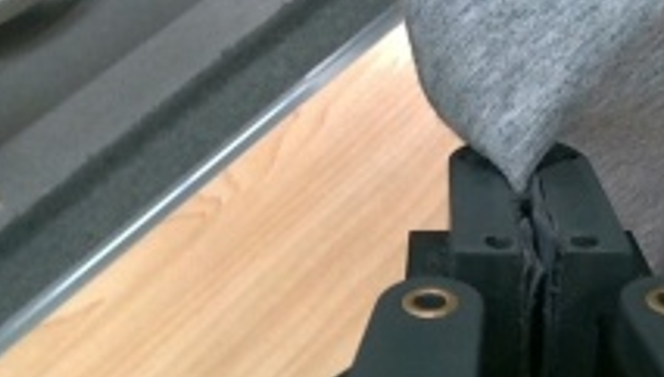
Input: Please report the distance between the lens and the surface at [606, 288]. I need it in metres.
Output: 0.078
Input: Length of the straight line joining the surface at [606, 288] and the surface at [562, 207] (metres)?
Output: 0.013
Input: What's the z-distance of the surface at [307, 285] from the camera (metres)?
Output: 0.358
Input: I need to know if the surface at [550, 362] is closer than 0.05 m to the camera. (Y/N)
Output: N
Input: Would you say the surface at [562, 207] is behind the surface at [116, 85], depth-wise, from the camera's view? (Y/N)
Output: N
